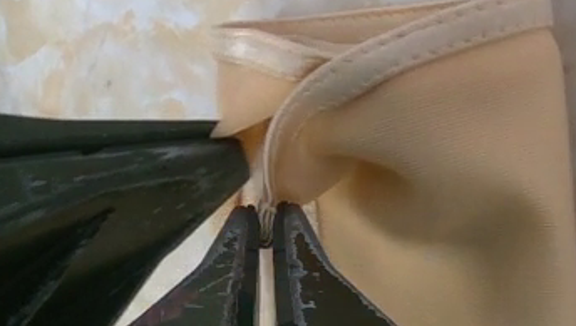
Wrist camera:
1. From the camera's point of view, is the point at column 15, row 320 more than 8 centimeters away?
Yes.
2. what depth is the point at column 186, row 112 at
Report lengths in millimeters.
Around 218 millimeters.
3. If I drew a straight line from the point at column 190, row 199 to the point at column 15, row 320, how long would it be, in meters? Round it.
Around 0.04 meters.
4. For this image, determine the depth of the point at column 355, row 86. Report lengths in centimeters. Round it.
Around 13 centimeters.
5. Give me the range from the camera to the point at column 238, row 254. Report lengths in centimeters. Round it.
Around 11 centimeters.
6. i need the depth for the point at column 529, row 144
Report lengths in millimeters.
Around 131 millimeters.
